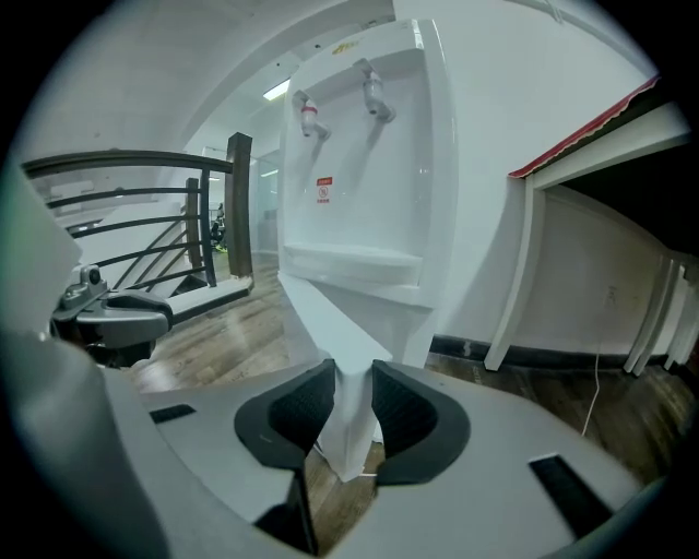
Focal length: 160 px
Input: Distance from camera: which is greater, pixel <236, 224> or the cabinet door at <341, 353>?
Output: pixel <236, 224>
Input: Distance from camera: which is greater, pixel <299, 272> or pixel <393, 209>?
Output: pixel <299, 272>
Input: Distance from camera: which is greater, pixel <258, 169> or pixel <482, 164>?
Output: pixel <258, 169>
Input: Distance from camera: which is greater, pixel <323, 368> or pixel <489, 321>?
Output: pixel <489, 321>
Input: In three-dimensional space, how far apart are the cabinet door at <341, 353> and pixel <299, 272>? In centimetres, please. No need to be exact.
Output: 20 centimeters
Input: How much is the distance from pixel <236, 224> to pixel <258, 169>? In centimetres, please. No need to be exact.
Output: 310 centimeters
